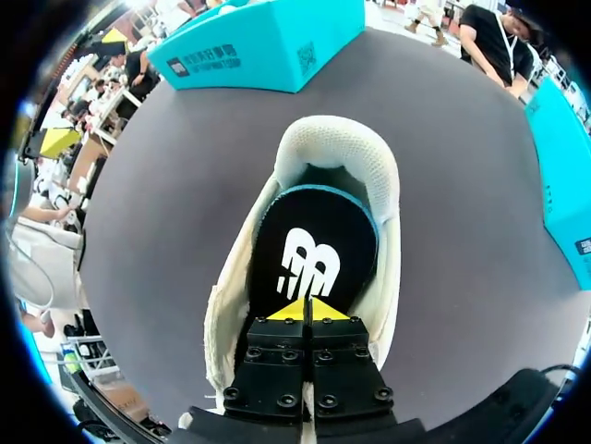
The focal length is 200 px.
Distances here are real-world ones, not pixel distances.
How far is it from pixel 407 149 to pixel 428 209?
0.07 metres

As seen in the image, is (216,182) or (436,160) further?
(216,182)

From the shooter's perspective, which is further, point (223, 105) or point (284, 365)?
point (223, 105)

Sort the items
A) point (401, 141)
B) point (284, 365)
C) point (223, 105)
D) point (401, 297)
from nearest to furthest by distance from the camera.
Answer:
point (284, 365) < point (401, 297) < point (401, 141) < point (223, 105)

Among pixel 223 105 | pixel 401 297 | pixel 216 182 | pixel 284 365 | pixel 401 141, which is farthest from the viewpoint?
pixel 223 105

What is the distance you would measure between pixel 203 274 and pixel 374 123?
0.819 ft

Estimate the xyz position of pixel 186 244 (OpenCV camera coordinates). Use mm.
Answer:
(-144, 20, 194)

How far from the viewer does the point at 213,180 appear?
0.20 metres

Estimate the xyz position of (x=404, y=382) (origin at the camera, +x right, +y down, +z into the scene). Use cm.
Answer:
(9.2, 15.0, 12.7)

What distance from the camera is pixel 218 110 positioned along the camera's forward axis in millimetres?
236

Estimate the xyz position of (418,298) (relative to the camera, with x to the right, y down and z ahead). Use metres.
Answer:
(0.097, 0.062, 0.145)

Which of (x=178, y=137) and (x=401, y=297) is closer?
(x=401, y=297)

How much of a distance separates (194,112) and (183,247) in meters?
0.23

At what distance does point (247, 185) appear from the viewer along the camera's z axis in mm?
195

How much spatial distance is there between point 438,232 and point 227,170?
0.759ft

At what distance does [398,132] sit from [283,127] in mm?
132

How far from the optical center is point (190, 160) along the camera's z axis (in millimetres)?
222

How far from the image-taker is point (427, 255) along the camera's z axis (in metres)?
0.15

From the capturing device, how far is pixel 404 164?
17.2 centimetres

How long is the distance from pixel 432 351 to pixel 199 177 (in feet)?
1.06

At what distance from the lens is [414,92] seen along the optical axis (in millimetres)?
190

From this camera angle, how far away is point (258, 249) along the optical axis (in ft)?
0.36

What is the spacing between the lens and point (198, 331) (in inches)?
6.71
